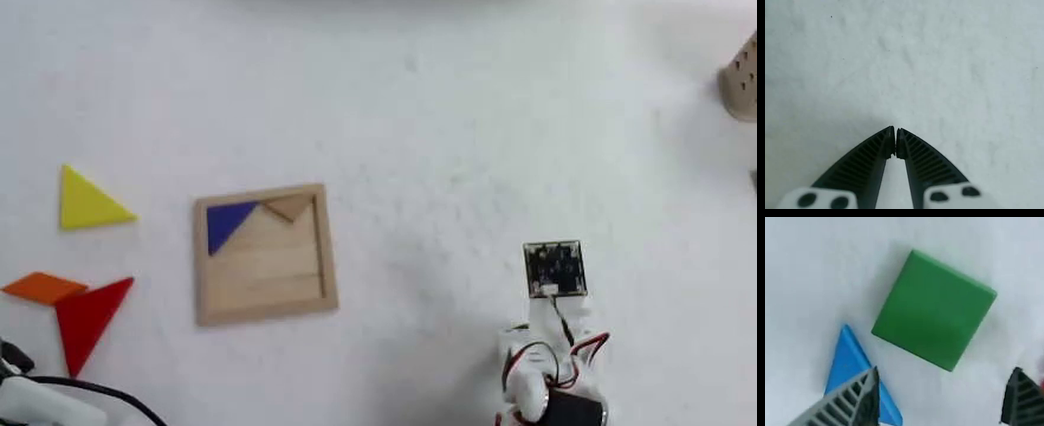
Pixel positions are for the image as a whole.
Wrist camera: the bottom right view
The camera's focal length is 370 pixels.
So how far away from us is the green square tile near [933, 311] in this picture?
~13.8 cm.
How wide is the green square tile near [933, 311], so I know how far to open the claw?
~3.6 cm.
